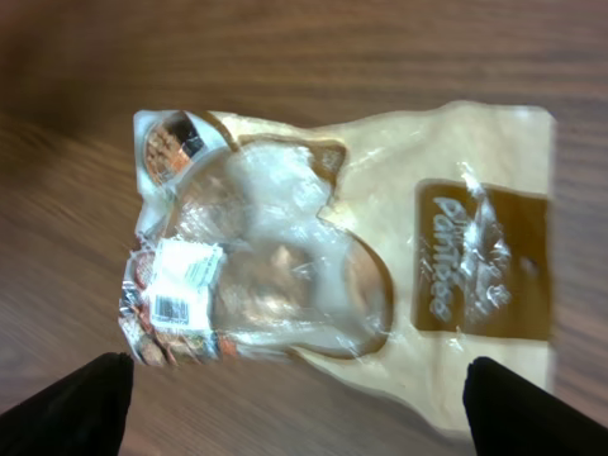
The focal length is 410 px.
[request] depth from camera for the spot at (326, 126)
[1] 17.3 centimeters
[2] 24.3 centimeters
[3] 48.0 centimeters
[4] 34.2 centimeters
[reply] [2] 24.3 centimeters
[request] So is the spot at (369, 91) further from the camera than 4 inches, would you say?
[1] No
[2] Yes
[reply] [2] Yes
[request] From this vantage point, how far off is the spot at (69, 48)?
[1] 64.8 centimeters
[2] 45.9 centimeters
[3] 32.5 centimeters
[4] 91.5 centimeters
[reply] [3] 32.5 centimeters
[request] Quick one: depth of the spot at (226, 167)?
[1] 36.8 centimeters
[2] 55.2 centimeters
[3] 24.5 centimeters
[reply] [3] 24.5 centimeters
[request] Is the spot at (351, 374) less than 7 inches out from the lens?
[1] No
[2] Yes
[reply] [1] No
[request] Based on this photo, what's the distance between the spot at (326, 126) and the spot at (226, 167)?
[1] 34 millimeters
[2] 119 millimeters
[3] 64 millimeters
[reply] [3] 64 millimeters
